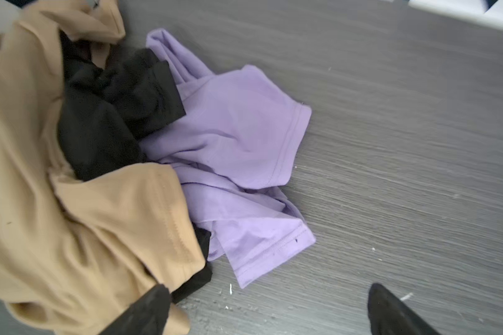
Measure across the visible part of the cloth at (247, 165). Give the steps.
Physical span ≈ 25.5 cm
Edges: (169, 33), (299, 251)
Span in pixels = √((299 - 169)² + (251 - 33)²) = 254 px
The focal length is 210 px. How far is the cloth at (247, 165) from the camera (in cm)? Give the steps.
Distance = focal length · physical span / span in pixels = 210 · 25.5 / 254 = 21.1 cm
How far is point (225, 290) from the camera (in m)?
0.226
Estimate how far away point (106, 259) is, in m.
0.136
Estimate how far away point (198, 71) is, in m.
0.230
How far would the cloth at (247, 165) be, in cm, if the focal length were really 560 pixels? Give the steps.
Distance = focal length · physical span / span in pixels = 560 · 25.5 / 254 = 56.2 cm
